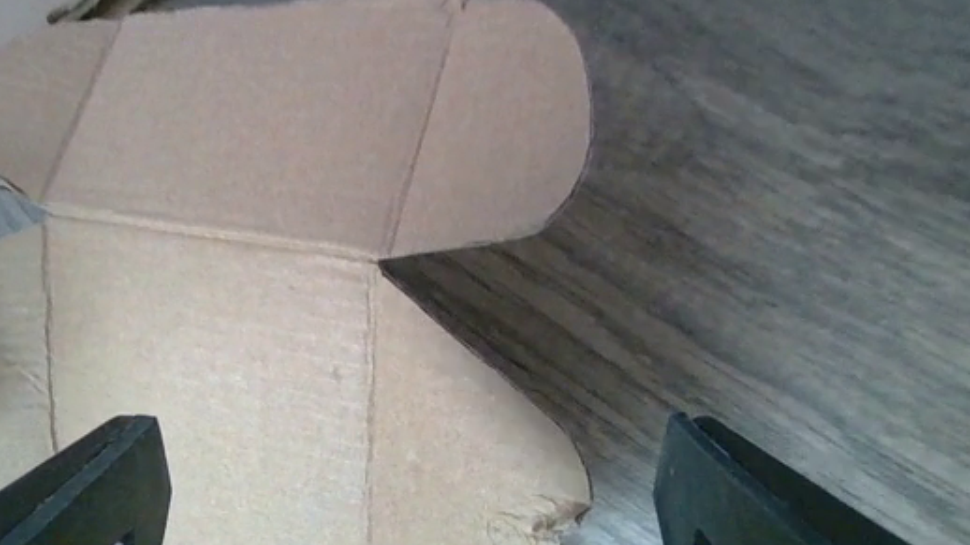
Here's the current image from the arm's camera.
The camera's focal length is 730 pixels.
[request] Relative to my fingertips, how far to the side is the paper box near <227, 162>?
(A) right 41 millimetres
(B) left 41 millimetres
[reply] (B) left 41 millimetres
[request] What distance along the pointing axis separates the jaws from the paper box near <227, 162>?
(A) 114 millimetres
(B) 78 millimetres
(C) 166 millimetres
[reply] (B) 78 millimetres
